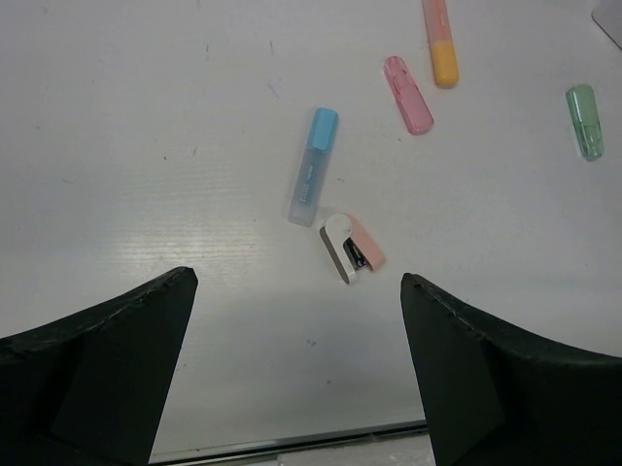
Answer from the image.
Prompt: Forward distance along the approach axis, fingertips to the orange highlighter at <448, 70>? Measure in cm.
Response: About 30.2 centimeters along the axis.

Prompt: The orange highlighter at <448, 70> on the left side of the tool? (Y/N)
Response: N

Prompt: Left/right offset of the pink-and-white small stapler with respect to the end effector? Measure in cm.
Response: Something like 4.4 centimeters to the right.

Prompt: The pink-and-white small stapler — how far ahead of the fingertips along the approach axis? Measure in cm.
Response: Around 13.2 centimeters to go.

Prompt: how far the blue highlighter at <307, 189> from gripper fingers
Measure in cm.
Response: I estimate 22.1 centimeters.

